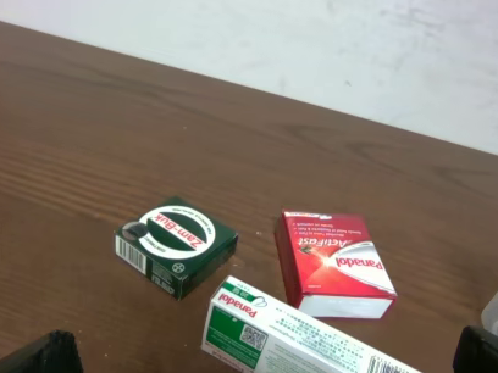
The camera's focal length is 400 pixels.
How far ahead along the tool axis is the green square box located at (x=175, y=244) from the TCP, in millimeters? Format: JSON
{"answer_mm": 169}
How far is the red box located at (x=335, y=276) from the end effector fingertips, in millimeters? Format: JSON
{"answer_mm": 194}
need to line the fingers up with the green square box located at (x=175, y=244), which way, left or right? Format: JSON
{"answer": "left"}
